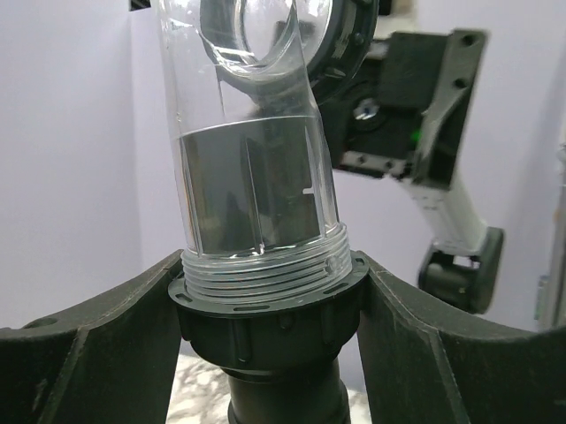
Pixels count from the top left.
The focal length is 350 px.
Q1. Let me know the depth of the surface at [214, 177].
A1. Roughly 3.9 inches

Q2. Let me know the depth of the surface at [539, 92].
A2. Roughly 26.6 inches

Q3. Let me know the depth of the surface at [189, 75].
A3. Roughly 3.9 inches

Q4. Let me know the depth of the surface at [253, 60].
A4. Roughly 3.9 inches

Q5. Let me know the depth of the surface at [343, 267].
A5. Roughly 4.3 inches

Q6. Let me know the depth of the surface at [395, 320].
A6. Roughly 3.6 inches

